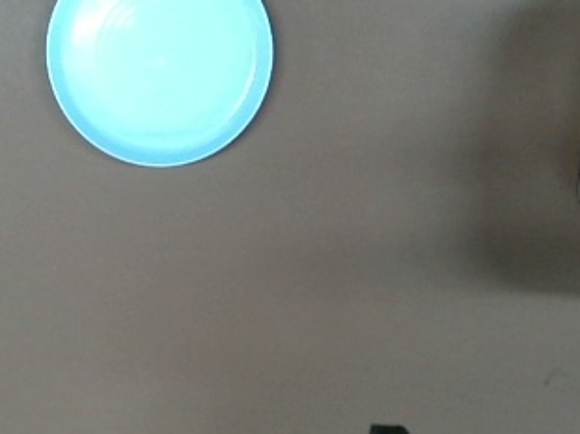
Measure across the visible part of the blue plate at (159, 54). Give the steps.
Real size ≈ 18.4 cm
Edge pixels: (47, 52), (271, 52)
Apparent size = 271 - 47 = 224 px
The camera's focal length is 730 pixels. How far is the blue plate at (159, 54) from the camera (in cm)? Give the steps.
Depth = focal length * real size / apparent size = 730 * 18.4 / 224 = 60.0 cm
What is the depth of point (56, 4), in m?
0.588
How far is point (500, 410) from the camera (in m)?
0.661
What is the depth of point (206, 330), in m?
0.654
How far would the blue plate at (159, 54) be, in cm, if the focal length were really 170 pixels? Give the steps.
Depth = focal length * real size / apparent size = 170 * 18.4 / 224 = 14.0 cm
